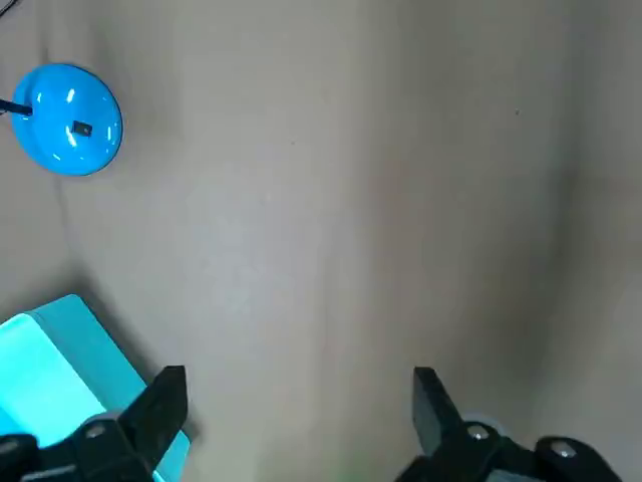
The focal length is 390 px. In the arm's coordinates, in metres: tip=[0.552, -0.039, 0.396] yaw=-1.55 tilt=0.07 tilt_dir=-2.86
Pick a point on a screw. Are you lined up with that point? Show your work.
Screw: pixel (560, 447)
Going straight down, the gripper lands at: (316, 226)
Error right in the image: about 0.063 m
Error up in the image: about 0.018 m, ignoring height (the point only appears below the landing spot because of the viewpoint)
Image right, in the arm's axes = (cos(yaw), sin(yaw)) = (cos(-1.55), sin(-1.55)) = (0.021, -1.000)
Image up, in the arm's axes = (-sin(yaw), cos(yaw)) = (1.000, 0.021)
Move = error right * image right + error up * image up = 0.063 * (0.021, -1.000) + 0.018 * (1.000, 0.021) = (0.019, -0.063) m
New position = tip + move = (0.552, -0.039) + (0.019, -0.063) = (0.571, -0.102) m
Length of the move = sqrt(0.019^2 + (-0.063)^2) = 0.066 m
Lined up (within 0.02 m)? 0.066 >= 0.02, so no
